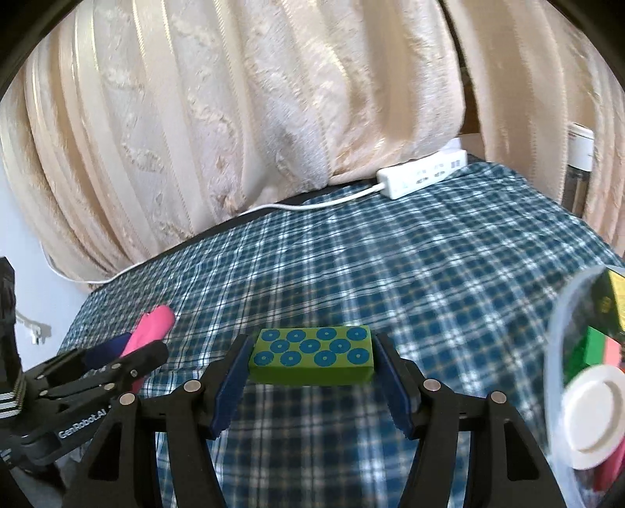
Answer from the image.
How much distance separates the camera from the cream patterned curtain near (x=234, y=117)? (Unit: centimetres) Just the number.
33.9
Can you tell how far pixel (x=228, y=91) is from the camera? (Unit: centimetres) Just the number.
30.4
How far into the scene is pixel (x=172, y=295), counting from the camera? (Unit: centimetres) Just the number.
33.8
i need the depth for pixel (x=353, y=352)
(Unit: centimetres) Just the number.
10.3
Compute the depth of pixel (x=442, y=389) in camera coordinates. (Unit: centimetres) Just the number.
6.7
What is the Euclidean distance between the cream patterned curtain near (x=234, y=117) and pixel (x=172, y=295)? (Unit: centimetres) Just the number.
32.0
